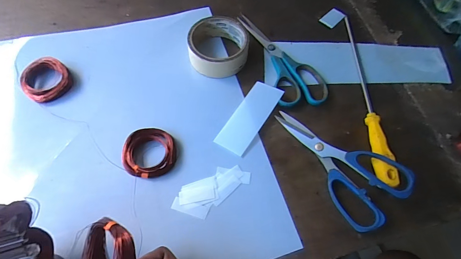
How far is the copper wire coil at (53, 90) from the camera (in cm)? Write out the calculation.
Edge pixels: (25, 95), (65, 65)
Physical size parallel to the image plane: about 6.9 cm
Size in pixels = sqrt((65 - 25)^2 + (95 - 65)^2) = 50 px
Focal length: about 280 px
Depth = focal length * physical size / size in pixels = 280 * 6.9 / 50 = 38.6 cm
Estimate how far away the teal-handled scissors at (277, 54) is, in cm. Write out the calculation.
Edge pixels: (243, 15), (288, 105)
Physical size parallel to the image plane: about 15.7 cm
Size in pixels = sqrt((288 - 243)^2 + (105 - 15)^2) = 101 px
Depth = focal length * physical size / size in pixels = 280 * 15.7 / 101 = 43.5 cm
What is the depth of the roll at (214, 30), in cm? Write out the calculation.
Edge pixels: (187, 45), (249, 45)
Physical size parallel to the image plane: about 9.3 cm
Size in pixels = 249 - 187 = 62 px
Depth = focal length * physical size / size in pixels = 280 * 9.3 / 62 = 42.0 cm
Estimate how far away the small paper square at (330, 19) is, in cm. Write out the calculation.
Edge pixels: (324, 25), (339, 11)
Physical size parallel to the image plane: about 3.6 cm
Size in pixels = sqrt((339 - 324)^2 + (25 - 11)^2) = 21 px
Depth = focal length * physical size / size in pixels = 280 * 3.6 / 21 = 48.0 cm
